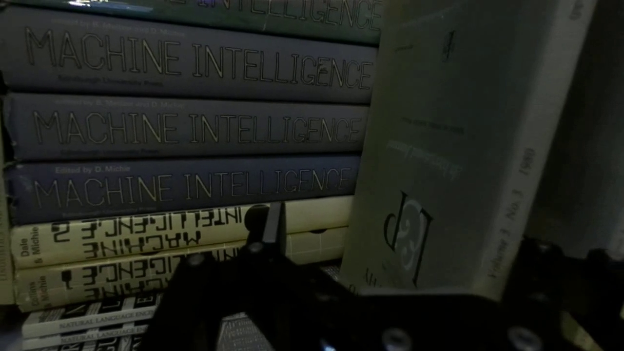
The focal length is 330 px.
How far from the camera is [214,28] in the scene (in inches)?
8.25

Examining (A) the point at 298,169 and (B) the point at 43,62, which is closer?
(B) the point at 43,62

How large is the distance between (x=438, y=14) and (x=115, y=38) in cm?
18.0

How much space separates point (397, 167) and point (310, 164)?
6.9 cm

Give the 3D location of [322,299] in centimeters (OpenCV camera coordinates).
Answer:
(0.4, 3.3, 8.8)

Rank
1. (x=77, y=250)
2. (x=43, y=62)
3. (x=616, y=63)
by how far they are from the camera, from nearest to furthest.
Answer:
(x=616, y=63) < (x=43, y=62) < (x=77, y=250)

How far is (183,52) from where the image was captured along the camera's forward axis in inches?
7.99

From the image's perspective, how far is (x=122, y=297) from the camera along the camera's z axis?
0.773 ft

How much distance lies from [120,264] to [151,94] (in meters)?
0.115

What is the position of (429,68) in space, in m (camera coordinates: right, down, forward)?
(0.068, -0.059, 0.185)

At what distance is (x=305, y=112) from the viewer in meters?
0.241

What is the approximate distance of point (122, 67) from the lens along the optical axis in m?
0.194

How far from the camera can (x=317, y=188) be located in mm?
262

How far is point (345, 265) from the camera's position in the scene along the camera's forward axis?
0.901 ft

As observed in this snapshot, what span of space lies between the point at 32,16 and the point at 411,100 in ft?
0.697

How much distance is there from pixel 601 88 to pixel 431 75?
8.1 cm

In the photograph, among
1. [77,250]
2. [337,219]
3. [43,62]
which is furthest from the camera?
[337,219]

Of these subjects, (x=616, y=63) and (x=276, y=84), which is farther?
(x=276, y=84)

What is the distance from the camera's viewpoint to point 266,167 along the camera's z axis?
243 millimetres

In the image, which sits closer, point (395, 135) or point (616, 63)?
point (616, 63)

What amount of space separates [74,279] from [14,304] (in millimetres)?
39

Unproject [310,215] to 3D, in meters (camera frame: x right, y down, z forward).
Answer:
(0.003, 0.032, 0.266)

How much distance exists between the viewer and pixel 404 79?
20.8 cm
